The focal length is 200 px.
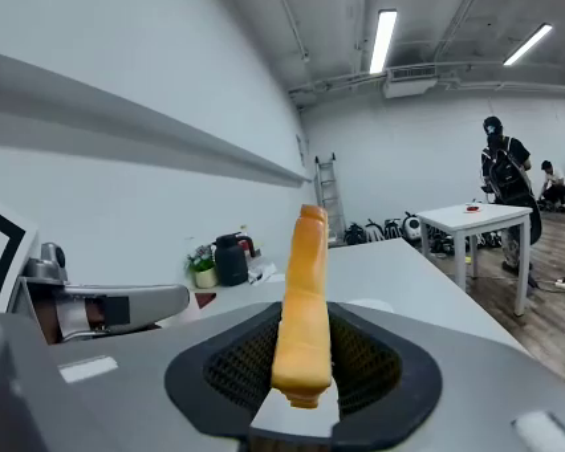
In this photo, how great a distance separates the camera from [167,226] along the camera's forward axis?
808mm

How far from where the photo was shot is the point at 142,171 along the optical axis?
70.5cm

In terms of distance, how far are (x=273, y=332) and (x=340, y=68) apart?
370.4 centimetres

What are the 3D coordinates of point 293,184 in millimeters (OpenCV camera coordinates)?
(157, -589, 2843)

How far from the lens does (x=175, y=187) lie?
87.2 centimetres

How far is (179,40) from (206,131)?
1.611 ft

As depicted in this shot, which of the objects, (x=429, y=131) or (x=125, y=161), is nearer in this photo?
(x=125, y=161)

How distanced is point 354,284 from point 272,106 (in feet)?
6.755

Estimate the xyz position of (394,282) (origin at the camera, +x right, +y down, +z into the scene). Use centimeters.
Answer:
(34.0, 18.4, 56.0)

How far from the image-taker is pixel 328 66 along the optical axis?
2.544 m

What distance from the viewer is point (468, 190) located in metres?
2.740

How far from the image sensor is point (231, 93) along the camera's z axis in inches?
45.13

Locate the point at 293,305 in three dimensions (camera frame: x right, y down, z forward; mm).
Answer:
(5, 41, 100)

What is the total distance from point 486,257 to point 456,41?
3.653 m

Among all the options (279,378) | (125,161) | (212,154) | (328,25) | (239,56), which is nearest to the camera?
(279,378)

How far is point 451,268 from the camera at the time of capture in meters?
1.802

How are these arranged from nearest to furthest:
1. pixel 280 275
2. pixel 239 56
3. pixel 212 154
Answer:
pixel 280 275, pixel 212 154, pixel 239 56

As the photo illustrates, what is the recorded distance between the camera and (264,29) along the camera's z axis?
65.17 inches

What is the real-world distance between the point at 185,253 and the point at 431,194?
382.9 centimetres

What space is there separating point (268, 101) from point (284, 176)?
0.934 meters

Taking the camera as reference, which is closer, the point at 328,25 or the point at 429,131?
the point at 328,25

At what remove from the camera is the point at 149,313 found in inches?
5.67

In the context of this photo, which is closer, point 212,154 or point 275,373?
point 275,373
